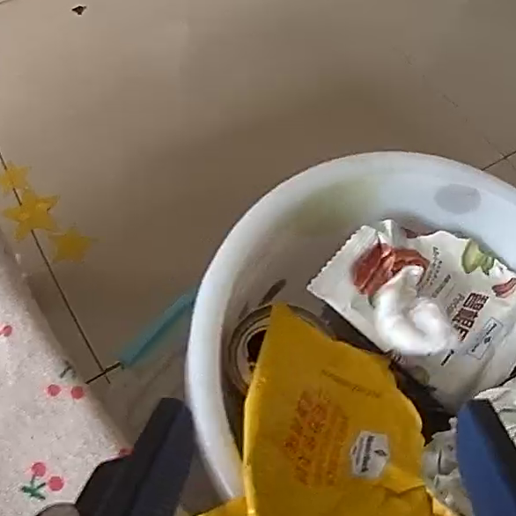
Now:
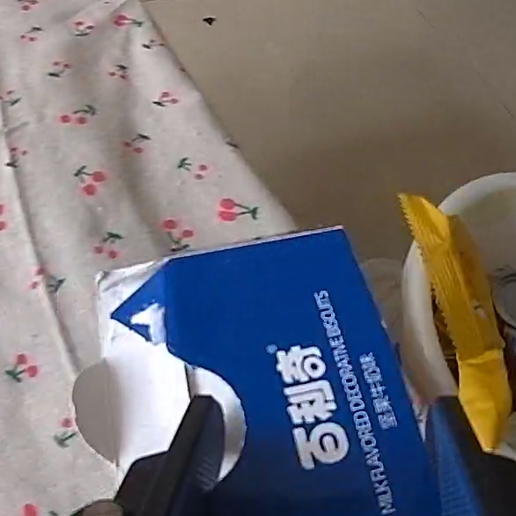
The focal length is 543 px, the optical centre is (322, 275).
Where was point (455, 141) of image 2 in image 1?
[357, 108]
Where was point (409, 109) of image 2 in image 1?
[302, 78]
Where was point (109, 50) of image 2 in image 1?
out of view
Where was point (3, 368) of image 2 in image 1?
out of view
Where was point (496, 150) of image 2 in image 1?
[406, 113]
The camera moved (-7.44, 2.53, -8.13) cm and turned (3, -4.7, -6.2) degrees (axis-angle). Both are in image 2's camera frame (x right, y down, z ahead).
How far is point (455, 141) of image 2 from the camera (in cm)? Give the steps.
Match in image 1: (357, 108)
Lens distortion: too large to triangulate
Depth by eye ≈ 78.6 cm
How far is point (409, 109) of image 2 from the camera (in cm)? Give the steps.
Match in image 1: (302, 78)
Lens distortion: too large to triangulate
Depth by eye ≈ 79.2 cm
